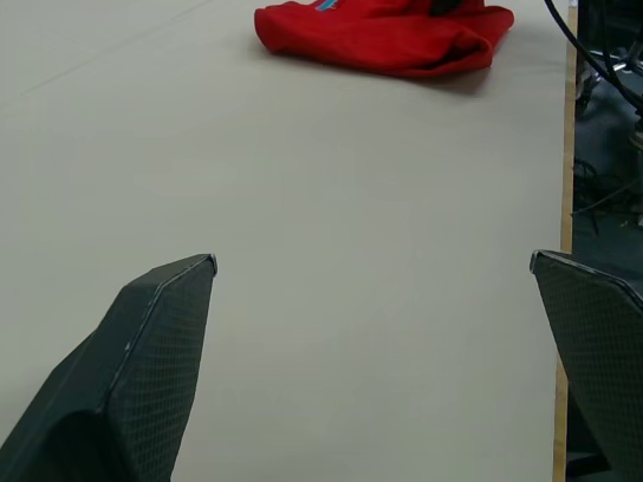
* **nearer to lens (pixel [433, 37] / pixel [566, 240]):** pixel [566, 240]
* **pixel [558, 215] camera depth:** 29 cm
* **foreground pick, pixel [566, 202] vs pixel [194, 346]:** pixel [194, 346]
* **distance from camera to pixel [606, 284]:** 7 cm
